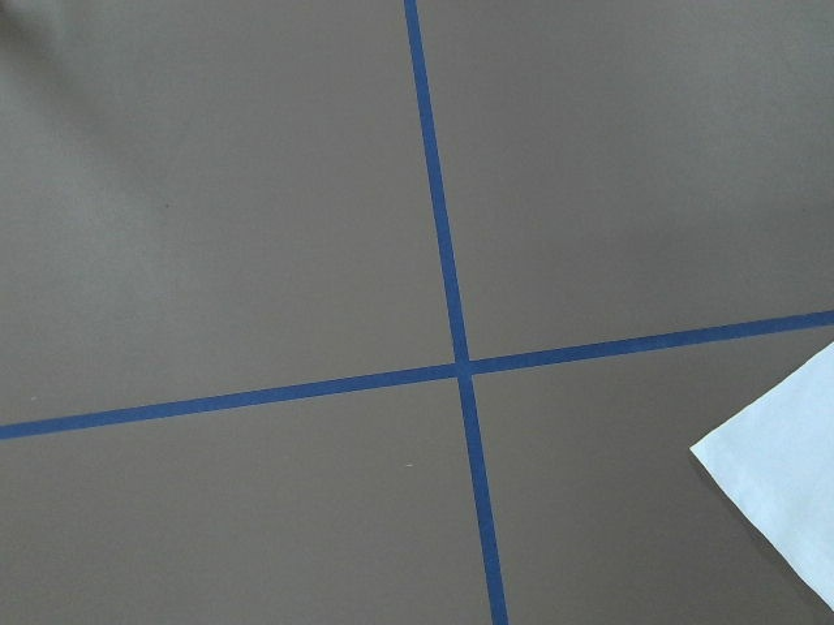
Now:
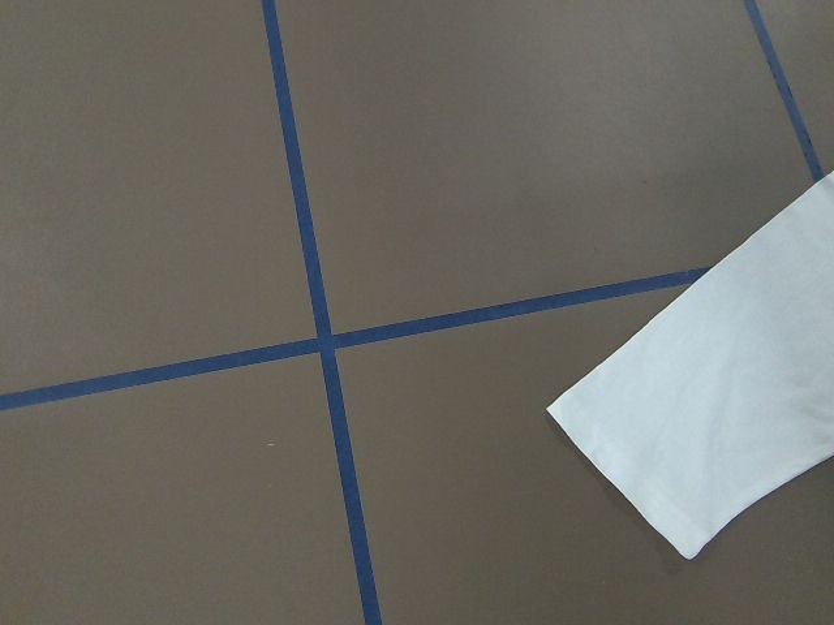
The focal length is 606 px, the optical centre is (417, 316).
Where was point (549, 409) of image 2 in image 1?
[693, 449]
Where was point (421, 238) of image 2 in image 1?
[561, 267]
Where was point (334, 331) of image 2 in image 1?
[471, 357]
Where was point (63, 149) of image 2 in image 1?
[225, 176]
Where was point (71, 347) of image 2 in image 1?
[229, 361]
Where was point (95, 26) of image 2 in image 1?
[255, 60]
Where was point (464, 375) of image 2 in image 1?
[603, 408]
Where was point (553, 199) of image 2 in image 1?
[701, 228]
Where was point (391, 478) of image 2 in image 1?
[526, 508]
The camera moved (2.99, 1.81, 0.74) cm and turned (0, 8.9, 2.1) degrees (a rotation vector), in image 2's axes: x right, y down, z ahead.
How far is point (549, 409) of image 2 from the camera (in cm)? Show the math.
Match in image 1: (693, 449)
Lens distortion: small
Without the rotation = (693, 449) rotated by (0, -8.9, -2.1) degrees = (590, 434)
Shift in x = 590 - 549 = 41 px
Pixels from centre = 590 - 417 = 173 px
Depth = (focal length * move right - pixels from centre * move ahead) / shift = (606 * 2.99 - 173 * 0.74) / 41 = (1811.94 - 128.02) / 41 = 1683.92 / 41 = 41.1 cm
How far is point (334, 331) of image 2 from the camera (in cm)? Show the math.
Match in image 1: (471, 357)
Lens distortion: small
Without the rotation = (471, 357) rotated by (0, -8.9, -2.1) degrees = (378, 357)
Shift in x = 378 - 334 = 44 px
Pixels from centre = 378 - 417 = -39 px
Depth = (focal length * move right - pixels from centre * move ahead) / shift = (606 * 2.99 - (-39) * 0.74) / 44 = (1811.94 - (-28.86)) / 44 = 1840.8 / 44 = 41.8 cm
